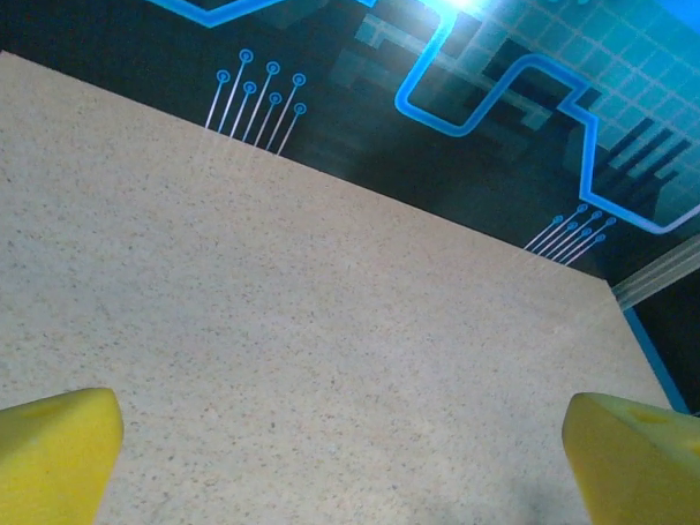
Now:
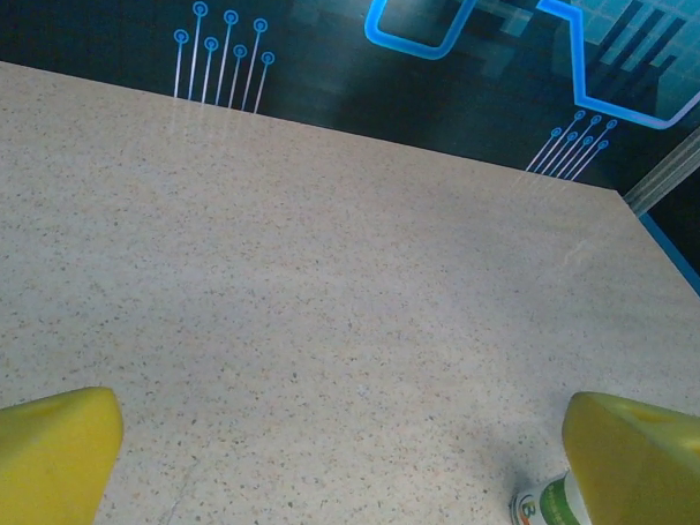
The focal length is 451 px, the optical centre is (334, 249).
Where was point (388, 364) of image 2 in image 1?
[362, 426]
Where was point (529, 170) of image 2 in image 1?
[527, 249]
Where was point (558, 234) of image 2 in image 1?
[544, 318]
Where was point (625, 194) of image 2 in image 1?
[614, 286]
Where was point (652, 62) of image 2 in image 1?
[655, 174]
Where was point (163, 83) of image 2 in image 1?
[197, 114]
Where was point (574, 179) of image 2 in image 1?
[568, 264]
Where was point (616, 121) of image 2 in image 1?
[615, 219]
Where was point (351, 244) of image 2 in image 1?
[347, 300]
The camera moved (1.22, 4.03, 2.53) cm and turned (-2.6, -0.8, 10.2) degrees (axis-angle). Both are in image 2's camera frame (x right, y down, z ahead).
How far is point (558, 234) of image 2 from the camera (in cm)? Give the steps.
Match in image 1: (544, 318)
Lens distortion: small
Corrected for the turn = (544, 318) rotated by (2.6, 0.8, -10.2) degrees = (558, 259)
Disparity in y = 259 - 234 = 25 px
Pixels from centre = 259 - 249 = 10 px
Depth = (focal length * move down - pixels from centre * move ahead) / disparity = (451 * 4.03 - 10 * 2.53) / 25 = (1817.53 - 25.3) / 25 = 1792.23 / 25 = 71.7 cm
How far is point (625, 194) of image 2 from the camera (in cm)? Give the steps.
Match in image 1: (614, 286)
Lens distortion: small
Corrected for the turn = (614, 286) rotated by (2.6, 0.8, -10.2) degrees = (623, 215)
Disparity in y = 215 - 194 = 21 px
Pixels from centre = 215 - 249 = -34 px
Depth = (focal length * move down - pixels from centre * move ahead) / disparity = (451 * 4.03 - (-34) * 2.53) / 21 = (1817.53 - (-86.02)) / 21 = 1903.55 / 21 = 90.6 cm
